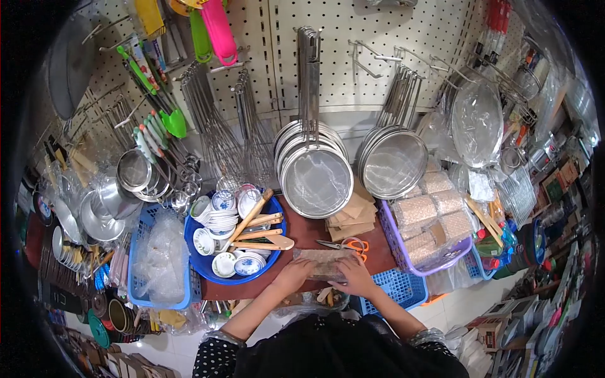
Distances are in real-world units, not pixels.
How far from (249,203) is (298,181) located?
0.698 ft

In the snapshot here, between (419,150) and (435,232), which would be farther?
(435,232)

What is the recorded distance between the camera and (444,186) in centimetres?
59.9

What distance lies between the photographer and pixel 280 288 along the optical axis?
0.430 meters

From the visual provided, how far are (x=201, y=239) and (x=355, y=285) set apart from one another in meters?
0.500

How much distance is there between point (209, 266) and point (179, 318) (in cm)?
57.8

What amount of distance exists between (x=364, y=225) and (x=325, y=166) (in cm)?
33.0

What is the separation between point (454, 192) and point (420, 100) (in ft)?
1.178

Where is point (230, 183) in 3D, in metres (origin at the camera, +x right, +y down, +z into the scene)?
(-0.256, -0.022, 0.589)

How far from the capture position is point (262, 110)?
452 mm

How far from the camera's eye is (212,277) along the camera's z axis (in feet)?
1.678

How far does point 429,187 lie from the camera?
1.940 ft

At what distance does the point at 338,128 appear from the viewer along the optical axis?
0.610 metres

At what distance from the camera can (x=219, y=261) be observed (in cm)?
55.9

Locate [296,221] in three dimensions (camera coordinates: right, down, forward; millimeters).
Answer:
(-54, 115, 723)

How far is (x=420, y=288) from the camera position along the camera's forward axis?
899 mm

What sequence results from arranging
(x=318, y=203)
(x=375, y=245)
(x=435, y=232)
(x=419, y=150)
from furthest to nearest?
(x=375, y=245)
(x=435, y=232)
(x=419, y=150)
(x=318, y=203)

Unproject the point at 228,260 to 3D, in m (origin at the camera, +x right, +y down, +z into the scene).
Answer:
(-0.264, 0.227, 0.560)

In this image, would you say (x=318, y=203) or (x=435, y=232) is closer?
(x=318, y=203)

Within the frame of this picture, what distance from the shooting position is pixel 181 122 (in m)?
0.365

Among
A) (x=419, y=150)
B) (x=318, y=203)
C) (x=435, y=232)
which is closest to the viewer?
(x=318, y=203)

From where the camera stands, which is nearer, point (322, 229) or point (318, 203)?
point (318, 203)

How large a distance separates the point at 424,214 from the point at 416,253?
0.129 metres
